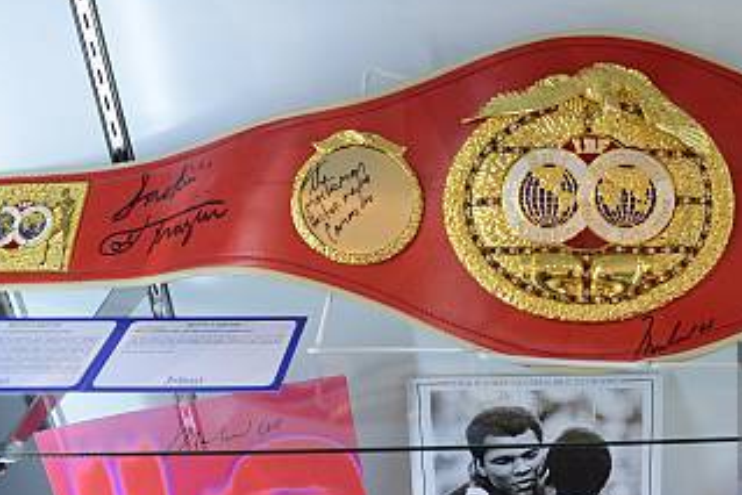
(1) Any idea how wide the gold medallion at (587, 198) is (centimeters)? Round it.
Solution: 26 centimeters
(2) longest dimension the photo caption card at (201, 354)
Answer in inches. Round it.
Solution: 7 inches
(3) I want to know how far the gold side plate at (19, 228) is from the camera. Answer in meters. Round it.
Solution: 1.51 meters
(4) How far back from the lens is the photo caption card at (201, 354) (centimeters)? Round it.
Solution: 141 centimeters
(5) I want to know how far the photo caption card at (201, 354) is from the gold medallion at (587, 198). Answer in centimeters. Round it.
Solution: 37 centimeters
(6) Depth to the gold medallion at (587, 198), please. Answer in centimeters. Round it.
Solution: 149 centimeters
